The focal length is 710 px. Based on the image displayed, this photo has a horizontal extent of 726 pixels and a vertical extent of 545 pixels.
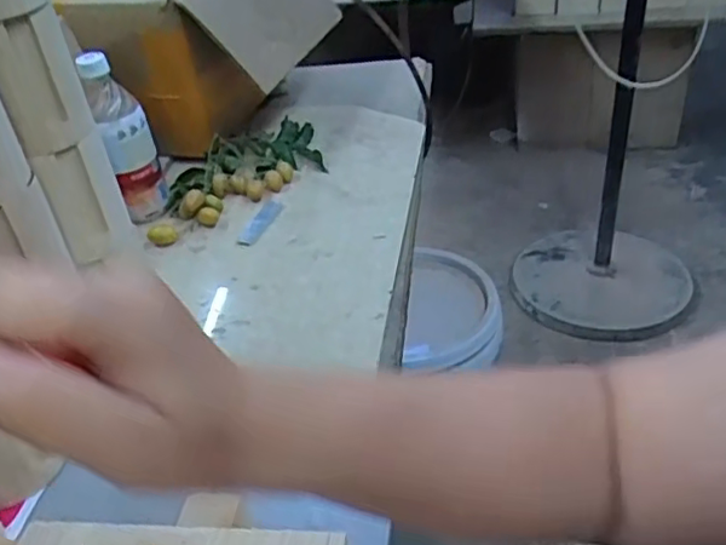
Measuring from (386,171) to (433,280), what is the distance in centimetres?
37.0

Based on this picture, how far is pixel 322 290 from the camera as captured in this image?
2.196ft

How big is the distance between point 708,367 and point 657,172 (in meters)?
2.094

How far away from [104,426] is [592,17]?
7.337 ft

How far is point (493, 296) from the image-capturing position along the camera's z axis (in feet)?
3.646

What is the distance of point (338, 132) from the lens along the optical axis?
3.059 feet

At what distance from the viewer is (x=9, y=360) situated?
0.609 feet

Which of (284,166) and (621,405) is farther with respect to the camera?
(284,166)

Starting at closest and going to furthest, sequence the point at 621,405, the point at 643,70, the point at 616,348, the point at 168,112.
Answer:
1. the point at 621,405
2. the point at 168,112
3. the point at 616,348
4. the point at 643,70

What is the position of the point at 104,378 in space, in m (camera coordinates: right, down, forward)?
(-0.073, 0.030, 0.200)

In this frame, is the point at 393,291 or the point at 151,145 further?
the point at 151,145

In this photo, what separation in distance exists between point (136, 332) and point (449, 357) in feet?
2.908

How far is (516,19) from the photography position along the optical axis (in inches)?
84.63

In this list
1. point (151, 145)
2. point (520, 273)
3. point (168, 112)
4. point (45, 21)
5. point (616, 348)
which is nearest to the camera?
point (45, 21)

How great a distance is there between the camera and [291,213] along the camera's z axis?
782 mm

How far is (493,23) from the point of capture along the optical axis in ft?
6.756

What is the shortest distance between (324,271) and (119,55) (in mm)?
382

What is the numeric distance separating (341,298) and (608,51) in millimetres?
1993

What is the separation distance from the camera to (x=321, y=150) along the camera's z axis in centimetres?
89.2

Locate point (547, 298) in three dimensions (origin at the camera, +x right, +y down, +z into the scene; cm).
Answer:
(42.9, 6.1, 165.1)

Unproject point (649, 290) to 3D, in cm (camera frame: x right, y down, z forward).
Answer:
(68.0, 4.2, 168.5)

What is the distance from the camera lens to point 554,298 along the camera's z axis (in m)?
1.650

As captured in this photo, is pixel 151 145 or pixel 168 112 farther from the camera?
pixel 168 112
